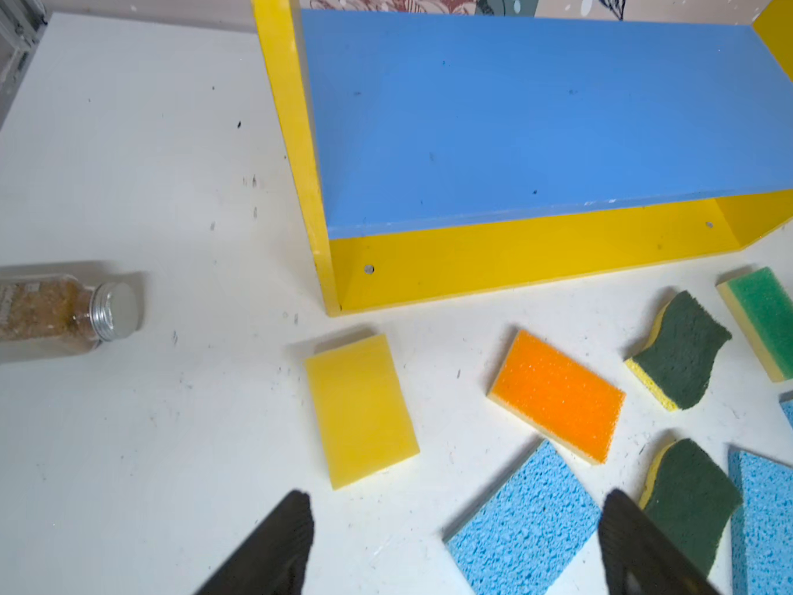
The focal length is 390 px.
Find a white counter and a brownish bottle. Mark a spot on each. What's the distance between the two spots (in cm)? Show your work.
White counter: pixel (107, 153), depth: about 39.6 cm
Brownish bottle: pixel (17, 317), depth: about 27.8 cm
Gap across the image: about 14.9 cm
Depth gap = 39.6 - 27.8 = 11.8 cm
Straight-line distance = sqrt(gap across the image^2 + depth gap^2) = sqrt(14.9^2 + 11.8^2) = 19.0 cm
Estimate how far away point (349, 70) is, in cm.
30.6
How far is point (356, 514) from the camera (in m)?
0.313
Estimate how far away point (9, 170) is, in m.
0.370
